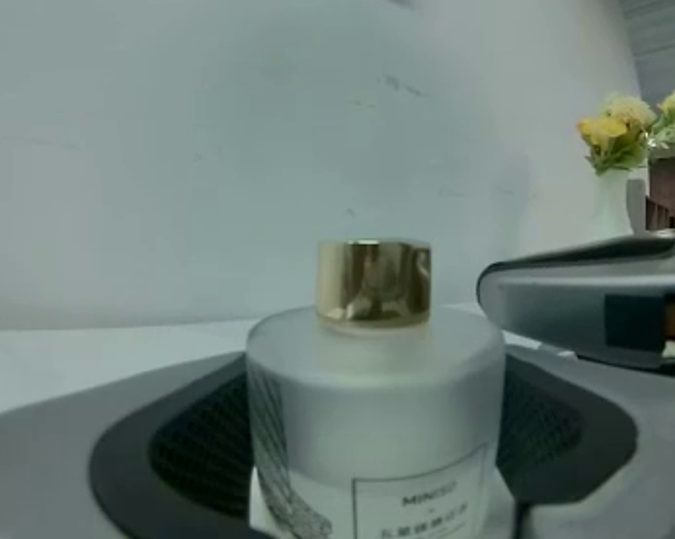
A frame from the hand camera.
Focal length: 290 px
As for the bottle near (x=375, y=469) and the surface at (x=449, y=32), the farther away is the surface at (x=449, y=32).
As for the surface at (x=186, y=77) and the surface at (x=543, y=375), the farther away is the surface at (x=186, y=77).
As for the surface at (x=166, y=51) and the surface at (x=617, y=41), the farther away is the surface at (x=617, y=41).
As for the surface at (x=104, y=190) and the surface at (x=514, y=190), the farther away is the surface at (x=514, y=190).
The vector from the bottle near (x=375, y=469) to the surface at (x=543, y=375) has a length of 4.5 centimeters.
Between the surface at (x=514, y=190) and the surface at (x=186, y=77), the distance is 55.9 centimeters.
